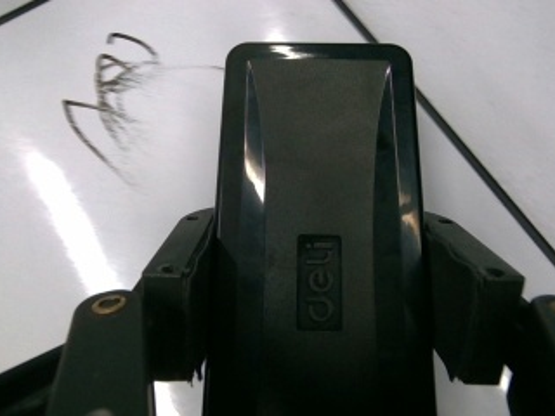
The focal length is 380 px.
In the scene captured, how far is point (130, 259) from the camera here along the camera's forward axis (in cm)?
11.6

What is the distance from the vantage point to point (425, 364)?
7.1 centimetres

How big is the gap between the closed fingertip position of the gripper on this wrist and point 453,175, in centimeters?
5.2

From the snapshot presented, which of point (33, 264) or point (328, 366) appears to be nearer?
point (328, 366)

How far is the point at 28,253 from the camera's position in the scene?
11.7cm

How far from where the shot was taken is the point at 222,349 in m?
0.073

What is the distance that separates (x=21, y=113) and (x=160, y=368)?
0.111 metres

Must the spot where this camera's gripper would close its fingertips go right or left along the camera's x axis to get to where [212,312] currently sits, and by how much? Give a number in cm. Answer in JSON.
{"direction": "left", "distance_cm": 2.1}

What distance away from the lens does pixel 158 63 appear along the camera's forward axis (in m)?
0.132

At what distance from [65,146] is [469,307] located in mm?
126

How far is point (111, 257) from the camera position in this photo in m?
0.116

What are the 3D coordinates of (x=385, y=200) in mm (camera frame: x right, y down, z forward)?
(23, -2, 79)

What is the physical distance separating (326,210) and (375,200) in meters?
0.010

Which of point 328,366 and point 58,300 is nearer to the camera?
point 328,366

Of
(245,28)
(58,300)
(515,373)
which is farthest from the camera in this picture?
(245,28)

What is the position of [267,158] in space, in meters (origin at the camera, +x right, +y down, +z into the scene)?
(-0.002, -0.011, 0.082)

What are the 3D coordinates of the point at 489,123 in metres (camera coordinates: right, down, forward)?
(0.072, -0.029, 0.128)

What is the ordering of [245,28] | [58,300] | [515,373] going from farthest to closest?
[245,28] > [58,300] > [515,373]

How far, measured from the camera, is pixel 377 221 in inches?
3.06

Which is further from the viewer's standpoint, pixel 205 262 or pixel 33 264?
pixel 33 264

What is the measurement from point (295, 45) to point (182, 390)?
0.292 ft

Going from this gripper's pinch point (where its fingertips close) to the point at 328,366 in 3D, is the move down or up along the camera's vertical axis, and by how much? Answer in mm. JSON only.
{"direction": "down", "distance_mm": 24}

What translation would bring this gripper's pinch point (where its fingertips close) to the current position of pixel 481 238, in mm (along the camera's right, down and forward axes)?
(55, 3, 4)

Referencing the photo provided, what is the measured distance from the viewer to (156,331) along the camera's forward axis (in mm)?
63

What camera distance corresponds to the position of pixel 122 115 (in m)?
0.128

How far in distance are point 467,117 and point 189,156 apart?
0.095m

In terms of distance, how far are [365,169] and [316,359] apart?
40 mm
